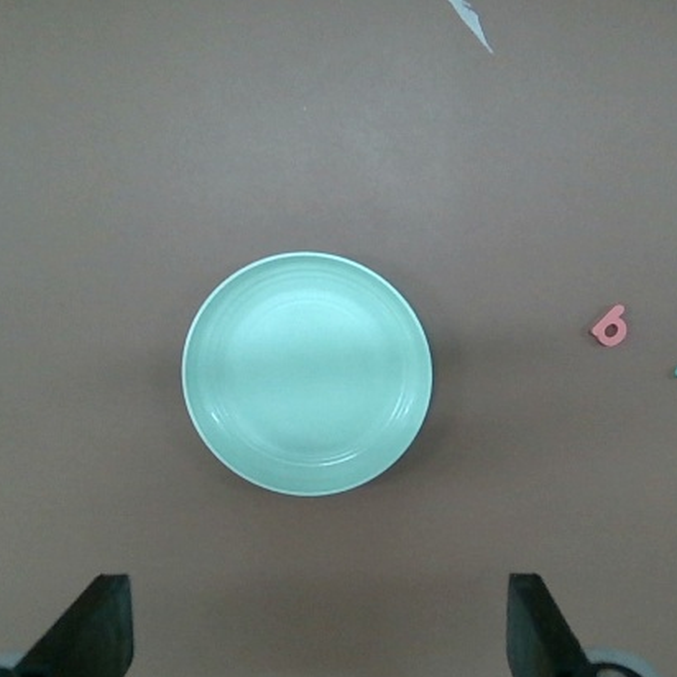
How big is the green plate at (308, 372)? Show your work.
Physical size ≈ 19.7 cm
Edge pixels: (219, 286), (394, 460)
Size in the image = √((394 - 219)² + (460 - 286)²) = 247 px
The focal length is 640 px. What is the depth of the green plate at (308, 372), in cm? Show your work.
Depth = focal length × physical size / size in the image = 640 × 19.7 / 247 = 51.0 cm
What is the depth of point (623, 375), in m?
0.531
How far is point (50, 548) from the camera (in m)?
0.556
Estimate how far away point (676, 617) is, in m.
0.568
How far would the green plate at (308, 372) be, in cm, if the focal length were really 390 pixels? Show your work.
Depth = focal length × physical size / size in the image = 390 × 19.7 / 247 = 31.1 cm
